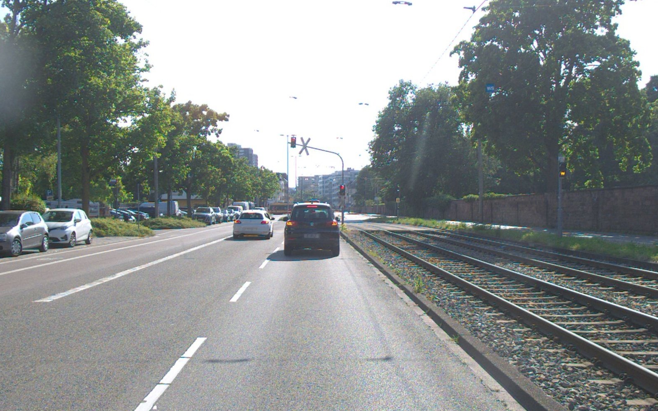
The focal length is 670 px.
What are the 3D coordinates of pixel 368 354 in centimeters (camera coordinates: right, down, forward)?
(41, 147, 689)

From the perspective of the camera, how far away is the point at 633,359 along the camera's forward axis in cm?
706

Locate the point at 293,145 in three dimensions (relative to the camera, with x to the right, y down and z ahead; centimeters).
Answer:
(-256, -416, 4837)

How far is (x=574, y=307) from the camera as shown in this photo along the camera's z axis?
10.6 meters

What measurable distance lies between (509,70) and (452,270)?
982 inches

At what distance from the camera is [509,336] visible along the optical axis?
26.3 feet

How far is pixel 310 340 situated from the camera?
7.58 m

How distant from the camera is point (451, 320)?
8.49 metres

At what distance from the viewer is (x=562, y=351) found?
7209mm

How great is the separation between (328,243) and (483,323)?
1257cm

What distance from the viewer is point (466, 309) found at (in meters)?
9.92

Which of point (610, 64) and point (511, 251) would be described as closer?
point (511, 251)

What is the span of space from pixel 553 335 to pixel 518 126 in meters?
36.5

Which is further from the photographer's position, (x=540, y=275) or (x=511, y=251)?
(x=511, y=251)

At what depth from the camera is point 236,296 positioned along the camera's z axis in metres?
11.2

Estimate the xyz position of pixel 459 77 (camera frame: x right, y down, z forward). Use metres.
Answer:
(8.13, -7.59, 41.82)

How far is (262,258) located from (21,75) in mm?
14259

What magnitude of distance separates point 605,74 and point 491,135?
7651mm

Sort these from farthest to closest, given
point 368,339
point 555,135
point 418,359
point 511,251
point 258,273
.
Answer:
point 555,135, point 511,251, point 258,273, point 368,339, point 418,359

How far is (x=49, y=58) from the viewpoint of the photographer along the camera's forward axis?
28.2 metres

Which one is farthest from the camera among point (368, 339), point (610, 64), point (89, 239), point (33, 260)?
point (610, 64)

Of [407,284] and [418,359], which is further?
[407,284]

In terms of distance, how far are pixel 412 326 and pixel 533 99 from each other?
34401 millimetres
